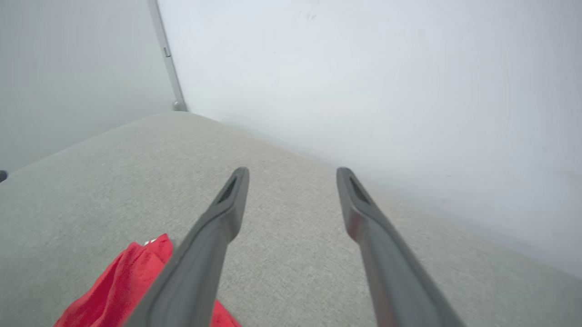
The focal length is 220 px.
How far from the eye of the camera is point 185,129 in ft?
1.879

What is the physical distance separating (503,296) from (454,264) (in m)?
0.059

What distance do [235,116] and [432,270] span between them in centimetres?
75.9

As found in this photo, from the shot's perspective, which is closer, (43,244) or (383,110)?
(43,244)

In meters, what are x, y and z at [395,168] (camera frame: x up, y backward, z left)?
(-0.018, -0.549, -0.264)

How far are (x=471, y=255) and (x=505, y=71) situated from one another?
304 millimetres

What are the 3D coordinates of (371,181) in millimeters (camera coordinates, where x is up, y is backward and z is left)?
(-55, -609, -224)

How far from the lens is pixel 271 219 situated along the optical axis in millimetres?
332

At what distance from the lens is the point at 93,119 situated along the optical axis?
79.6 cm

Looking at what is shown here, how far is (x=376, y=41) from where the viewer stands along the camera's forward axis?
44.9cm

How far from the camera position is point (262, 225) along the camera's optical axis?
1.057 ft

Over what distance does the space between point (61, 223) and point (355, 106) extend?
23.35 inches

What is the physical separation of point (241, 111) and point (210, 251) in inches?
31.06

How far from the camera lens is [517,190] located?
1.356 ft

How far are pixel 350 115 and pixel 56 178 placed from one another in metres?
0.631

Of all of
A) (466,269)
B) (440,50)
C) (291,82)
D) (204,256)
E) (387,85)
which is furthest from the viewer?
(291,82)

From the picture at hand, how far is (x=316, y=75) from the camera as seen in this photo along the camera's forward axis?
56.6 centimetres

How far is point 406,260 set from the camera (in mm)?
64

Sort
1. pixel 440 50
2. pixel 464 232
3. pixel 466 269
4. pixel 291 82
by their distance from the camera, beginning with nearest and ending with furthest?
pixel 466 269 → pixel 464 232 → pixel 440 50 → pixel 291 82

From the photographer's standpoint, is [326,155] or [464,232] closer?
[464,232]

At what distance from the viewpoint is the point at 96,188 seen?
37.9 cm

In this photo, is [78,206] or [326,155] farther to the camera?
[326,155]

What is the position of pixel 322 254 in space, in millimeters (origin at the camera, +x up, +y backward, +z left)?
(-121, -288, -43)
